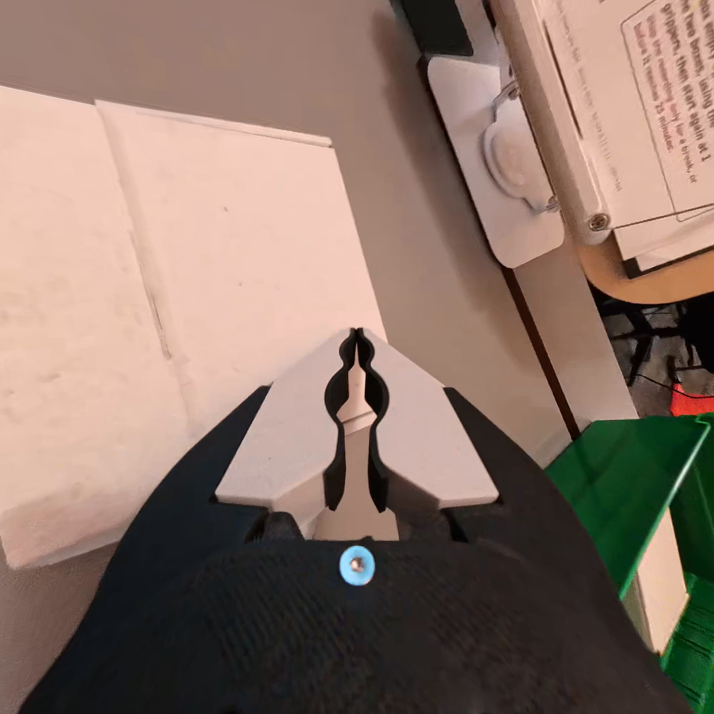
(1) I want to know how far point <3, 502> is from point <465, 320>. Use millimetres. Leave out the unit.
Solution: 294
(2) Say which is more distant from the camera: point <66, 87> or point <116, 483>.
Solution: point <66, 87>
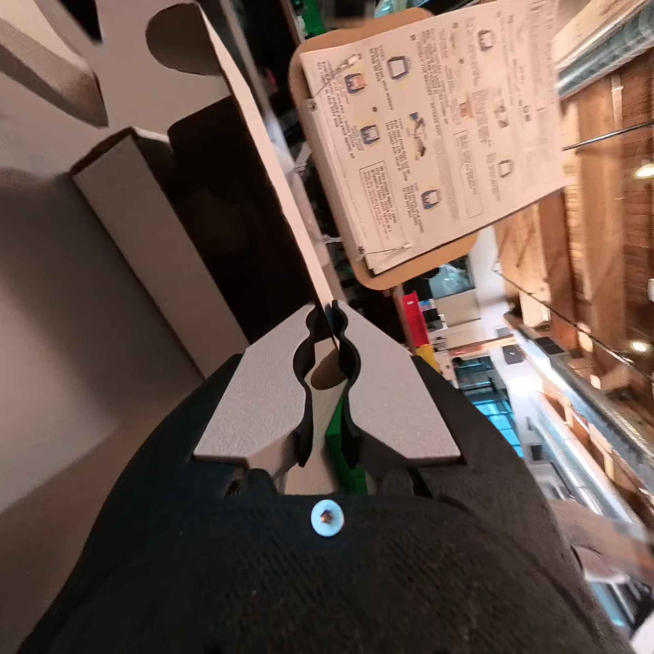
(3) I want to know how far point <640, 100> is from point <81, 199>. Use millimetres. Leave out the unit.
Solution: 4812
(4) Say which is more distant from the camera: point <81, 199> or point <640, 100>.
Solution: point <640, 100>
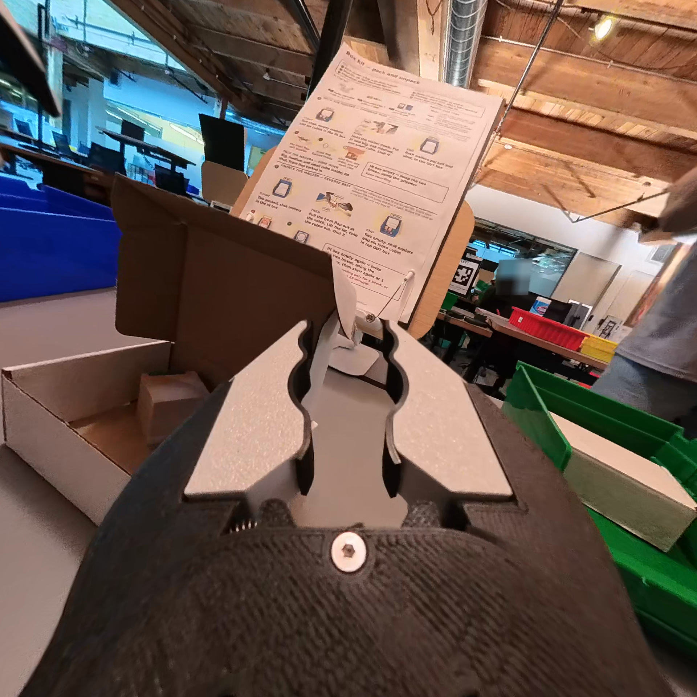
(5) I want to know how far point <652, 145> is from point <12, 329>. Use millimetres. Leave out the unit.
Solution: 6427
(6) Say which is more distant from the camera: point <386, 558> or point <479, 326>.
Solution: point <479, 326>
